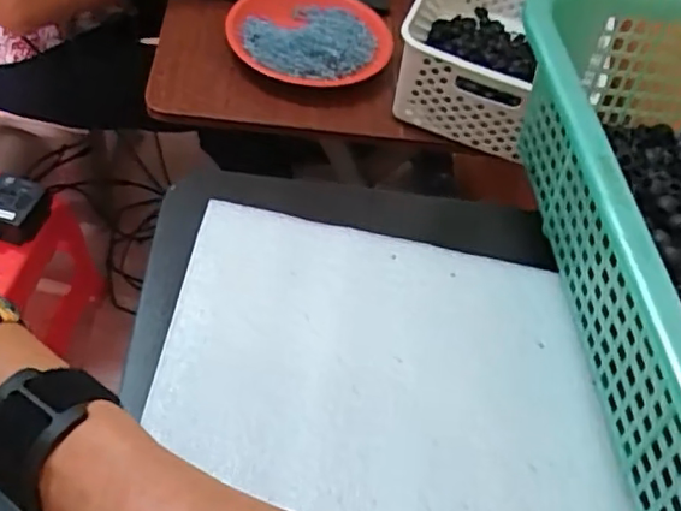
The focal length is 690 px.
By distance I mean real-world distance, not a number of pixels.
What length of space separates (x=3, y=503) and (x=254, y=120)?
0.582 m

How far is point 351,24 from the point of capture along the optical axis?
857 millimetres

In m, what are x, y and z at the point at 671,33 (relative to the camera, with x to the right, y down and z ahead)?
(0.207, -0.141, 0.448)

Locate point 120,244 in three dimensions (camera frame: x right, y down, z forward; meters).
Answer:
(-0.401, -0.020, 1.231)

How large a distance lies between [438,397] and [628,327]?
0.090 metres

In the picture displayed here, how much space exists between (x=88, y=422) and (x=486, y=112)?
0.592 meters

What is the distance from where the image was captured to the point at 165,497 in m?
0.218

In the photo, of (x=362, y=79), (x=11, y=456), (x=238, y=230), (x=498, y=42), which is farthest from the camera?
(x=498, y=42)

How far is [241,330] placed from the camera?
1.124ft

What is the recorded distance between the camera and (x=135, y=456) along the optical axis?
9.20 inches

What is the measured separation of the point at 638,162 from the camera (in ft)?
1.499

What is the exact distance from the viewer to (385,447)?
1.052 feet

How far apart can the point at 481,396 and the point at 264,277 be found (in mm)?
123

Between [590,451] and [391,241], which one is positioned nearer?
[590,451]

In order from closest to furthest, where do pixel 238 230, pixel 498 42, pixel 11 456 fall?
pixel 11 456, pixel 238 230, pixel 498 42

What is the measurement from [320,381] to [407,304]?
0.065 m

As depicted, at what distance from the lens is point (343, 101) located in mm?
791

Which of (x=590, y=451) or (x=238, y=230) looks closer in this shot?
(x=590, y=451)

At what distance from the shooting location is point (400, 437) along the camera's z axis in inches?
12.77

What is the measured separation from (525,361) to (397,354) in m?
0.065

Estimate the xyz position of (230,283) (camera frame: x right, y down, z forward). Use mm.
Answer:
(-58, 14, 357)

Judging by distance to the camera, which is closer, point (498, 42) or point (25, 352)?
point (25, 352)

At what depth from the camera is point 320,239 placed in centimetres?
38.4
